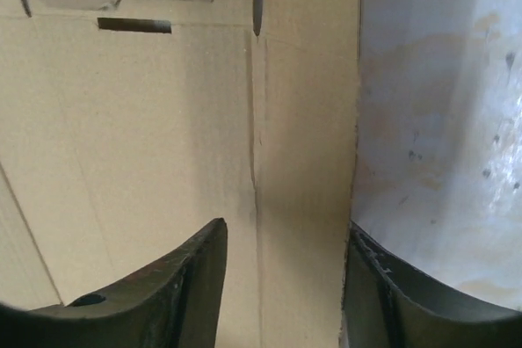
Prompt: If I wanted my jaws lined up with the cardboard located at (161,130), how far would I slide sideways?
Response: 5.2 centimeters to the left.

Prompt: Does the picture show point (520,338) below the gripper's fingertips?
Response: Yes.

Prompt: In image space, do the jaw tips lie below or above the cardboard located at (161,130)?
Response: Below.

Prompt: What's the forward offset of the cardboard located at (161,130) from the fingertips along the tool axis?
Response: ~3.8 centimeters.

